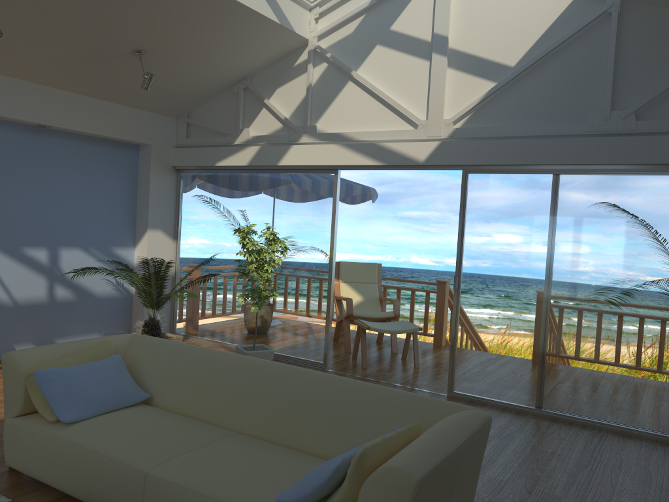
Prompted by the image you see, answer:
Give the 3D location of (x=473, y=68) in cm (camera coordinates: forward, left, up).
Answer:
(494, -118, 156)

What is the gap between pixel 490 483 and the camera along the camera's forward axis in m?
3.33

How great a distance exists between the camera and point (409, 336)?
20.6 feet

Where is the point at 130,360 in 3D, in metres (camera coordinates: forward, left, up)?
(3.53, 1.24, -0.67)

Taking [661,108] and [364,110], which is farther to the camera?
[364,110]

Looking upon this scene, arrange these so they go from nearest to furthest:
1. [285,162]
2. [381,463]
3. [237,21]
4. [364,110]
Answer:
[381,463]
[237,21]
[364,110]
[285,162]

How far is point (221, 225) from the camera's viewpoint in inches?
255

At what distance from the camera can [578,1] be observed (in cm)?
450

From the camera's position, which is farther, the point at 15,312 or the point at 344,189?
the point at 344,189

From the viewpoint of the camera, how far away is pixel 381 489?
192cm

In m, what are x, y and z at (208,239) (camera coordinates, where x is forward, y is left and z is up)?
(6.58, 1.44, 0.13)

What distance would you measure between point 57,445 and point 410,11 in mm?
4441

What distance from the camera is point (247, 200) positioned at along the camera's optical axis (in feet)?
20.6

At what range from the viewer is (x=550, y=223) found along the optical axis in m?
4.60

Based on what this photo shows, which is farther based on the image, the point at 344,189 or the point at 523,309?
the point at 344,189

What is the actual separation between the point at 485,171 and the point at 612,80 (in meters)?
1.14

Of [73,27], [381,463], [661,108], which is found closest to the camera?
[381,463]

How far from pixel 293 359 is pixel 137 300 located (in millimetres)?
1996

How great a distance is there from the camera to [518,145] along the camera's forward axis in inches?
183

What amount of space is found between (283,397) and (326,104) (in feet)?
11.6

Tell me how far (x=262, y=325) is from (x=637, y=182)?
12.4 ft

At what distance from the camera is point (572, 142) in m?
4.44

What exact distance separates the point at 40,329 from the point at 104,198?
4.91 ft
